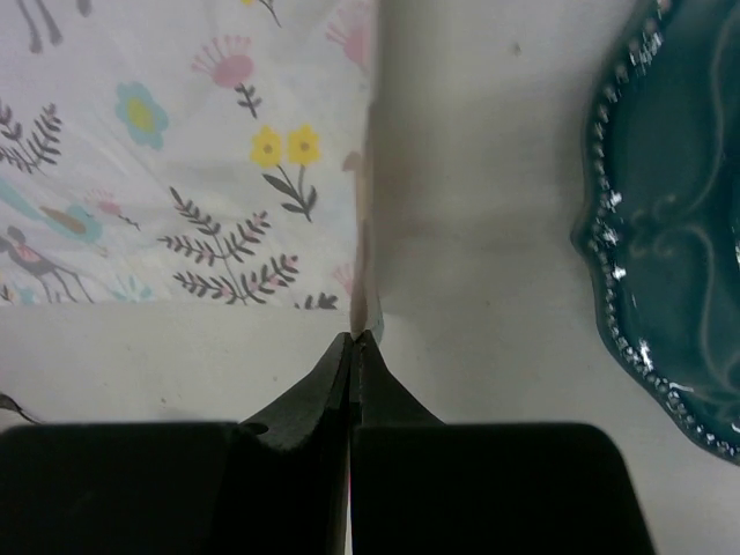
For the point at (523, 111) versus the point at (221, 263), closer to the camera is the point at (523, 111).
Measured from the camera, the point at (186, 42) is 17 cm away.
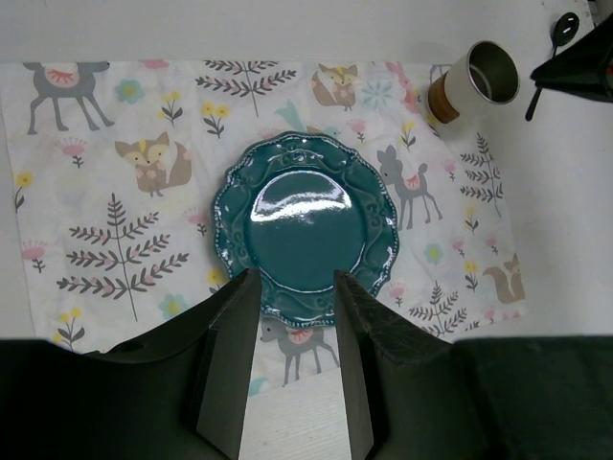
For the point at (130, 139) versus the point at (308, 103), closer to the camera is the point at (130, 139).
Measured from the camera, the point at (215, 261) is 37 cm away.
